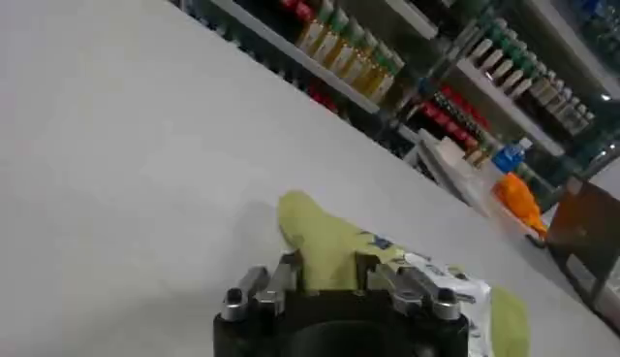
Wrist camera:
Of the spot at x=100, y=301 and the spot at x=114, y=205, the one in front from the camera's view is the spot at x=100, y=301.
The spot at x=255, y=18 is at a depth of 1.11 metres.
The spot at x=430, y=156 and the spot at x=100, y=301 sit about 1.17 metres from each other.
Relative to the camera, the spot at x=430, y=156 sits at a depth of 1.17 metres.
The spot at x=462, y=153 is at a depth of 1.21 metres.
